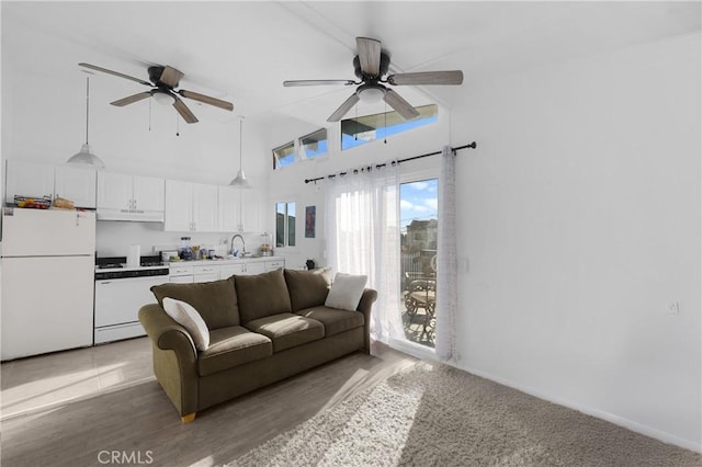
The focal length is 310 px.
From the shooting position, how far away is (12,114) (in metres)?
3.98

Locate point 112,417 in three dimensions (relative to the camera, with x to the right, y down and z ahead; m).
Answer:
(-1.86, 1.43, 2.39)

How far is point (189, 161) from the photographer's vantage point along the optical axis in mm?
5516

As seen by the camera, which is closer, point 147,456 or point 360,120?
point 147,456

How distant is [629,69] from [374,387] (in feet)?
10.9

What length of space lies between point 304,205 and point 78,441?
4.05 metres

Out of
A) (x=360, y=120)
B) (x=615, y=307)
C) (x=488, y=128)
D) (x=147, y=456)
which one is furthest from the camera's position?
(x=360, y=120)

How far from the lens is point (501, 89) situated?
3.03 m

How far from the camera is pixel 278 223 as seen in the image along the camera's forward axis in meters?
6.30

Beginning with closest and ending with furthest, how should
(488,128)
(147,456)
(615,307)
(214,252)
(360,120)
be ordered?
(147,456) → (615,307) → (488,128) → (360,120) → (214,252)

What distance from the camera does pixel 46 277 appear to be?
3633 millimetres

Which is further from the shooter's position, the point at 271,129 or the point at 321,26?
the point at 271,129

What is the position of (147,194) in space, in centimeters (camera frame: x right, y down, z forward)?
(-315, -60, 476)

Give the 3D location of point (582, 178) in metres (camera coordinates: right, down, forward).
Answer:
(1.92, -0.46, 2.54)

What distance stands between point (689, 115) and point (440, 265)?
2.17 m

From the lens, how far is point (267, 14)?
225 centimetres

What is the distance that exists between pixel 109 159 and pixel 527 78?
5661mm

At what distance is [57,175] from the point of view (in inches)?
159

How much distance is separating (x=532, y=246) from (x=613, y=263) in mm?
586

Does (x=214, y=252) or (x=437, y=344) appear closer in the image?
(x=437, y=344)

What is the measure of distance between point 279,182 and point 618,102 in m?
5.17

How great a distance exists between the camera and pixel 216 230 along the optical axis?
5.59 m

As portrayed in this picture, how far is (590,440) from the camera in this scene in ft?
7.08
